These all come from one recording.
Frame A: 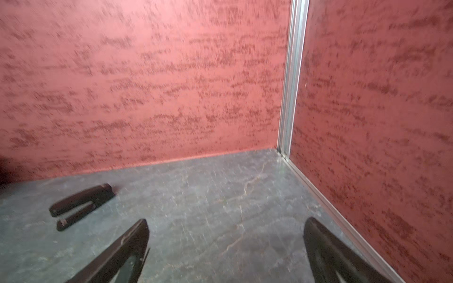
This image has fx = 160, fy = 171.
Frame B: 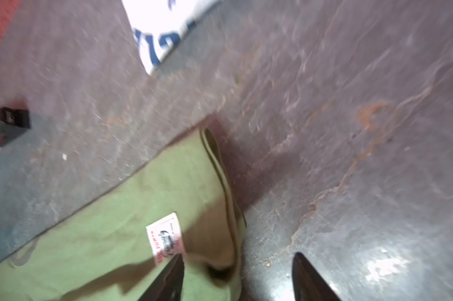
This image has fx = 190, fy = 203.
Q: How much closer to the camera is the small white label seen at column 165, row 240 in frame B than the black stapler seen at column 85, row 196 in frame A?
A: 6 inches
